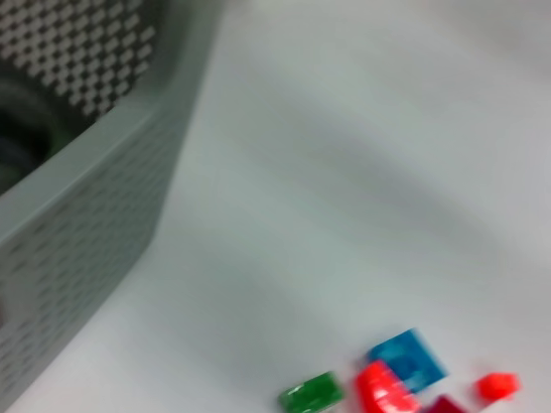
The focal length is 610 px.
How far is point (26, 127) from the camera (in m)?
0.341
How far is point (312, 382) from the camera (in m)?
0.316
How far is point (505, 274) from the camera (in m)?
0.407
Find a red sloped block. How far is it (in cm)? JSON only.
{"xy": [388, 403], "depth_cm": 31.7}
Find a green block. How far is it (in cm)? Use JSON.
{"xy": [303, 400], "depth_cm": 30.9}
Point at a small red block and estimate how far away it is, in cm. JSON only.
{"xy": [496, 387], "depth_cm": 33.9}
